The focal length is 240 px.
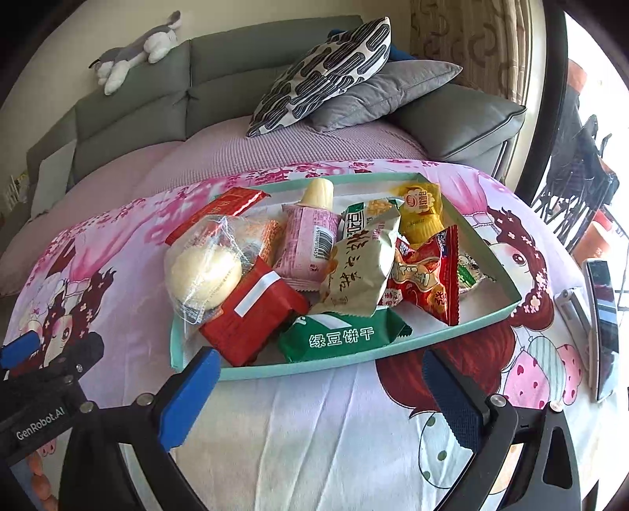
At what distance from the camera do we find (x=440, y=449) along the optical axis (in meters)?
0.12

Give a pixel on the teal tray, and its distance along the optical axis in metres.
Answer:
(452, 334), 0.158 metres

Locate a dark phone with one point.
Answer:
(604, 326)

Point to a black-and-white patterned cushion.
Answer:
(322, 71)

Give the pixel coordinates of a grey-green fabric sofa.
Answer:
(130,118)

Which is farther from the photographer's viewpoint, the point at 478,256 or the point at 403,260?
the point at 478,256

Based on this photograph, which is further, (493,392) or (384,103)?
(384,103)

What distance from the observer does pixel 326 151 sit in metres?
0.42

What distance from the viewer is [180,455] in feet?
0.39

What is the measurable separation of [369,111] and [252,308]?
525mm

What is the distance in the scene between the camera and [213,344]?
0.15m

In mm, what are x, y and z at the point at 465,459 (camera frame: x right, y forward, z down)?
(103, 109, 128)

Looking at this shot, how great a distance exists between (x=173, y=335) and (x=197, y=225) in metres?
0.09

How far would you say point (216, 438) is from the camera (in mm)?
132

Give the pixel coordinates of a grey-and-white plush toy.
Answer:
[134,55]

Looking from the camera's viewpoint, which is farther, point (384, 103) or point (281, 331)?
point (384, 103)

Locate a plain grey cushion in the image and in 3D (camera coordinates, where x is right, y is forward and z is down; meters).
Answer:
[385,94], at (0.152, 0.420, -0.415)

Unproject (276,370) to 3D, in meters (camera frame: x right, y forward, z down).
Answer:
(-0.027, 0.146, 0.060)

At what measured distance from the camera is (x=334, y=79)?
0.38m

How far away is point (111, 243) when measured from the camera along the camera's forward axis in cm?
28.7

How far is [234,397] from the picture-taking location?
0.15 metres

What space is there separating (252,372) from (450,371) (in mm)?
117

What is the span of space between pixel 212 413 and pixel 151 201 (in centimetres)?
38.9
